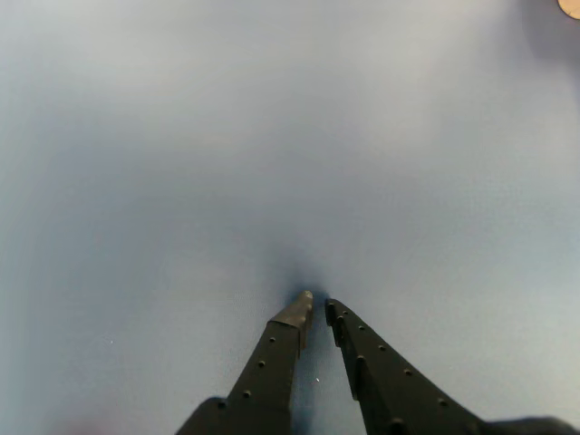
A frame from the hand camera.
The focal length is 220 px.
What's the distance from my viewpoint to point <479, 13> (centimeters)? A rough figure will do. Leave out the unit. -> 12
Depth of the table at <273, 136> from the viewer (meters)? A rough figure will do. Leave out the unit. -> 0.12
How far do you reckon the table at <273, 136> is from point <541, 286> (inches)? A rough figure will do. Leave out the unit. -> 7
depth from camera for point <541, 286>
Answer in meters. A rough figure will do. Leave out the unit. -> 0.12
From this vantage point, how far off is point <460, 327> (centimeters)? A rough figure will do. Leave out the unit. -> 12
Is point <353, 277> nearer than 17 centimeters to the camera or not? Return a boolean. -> true
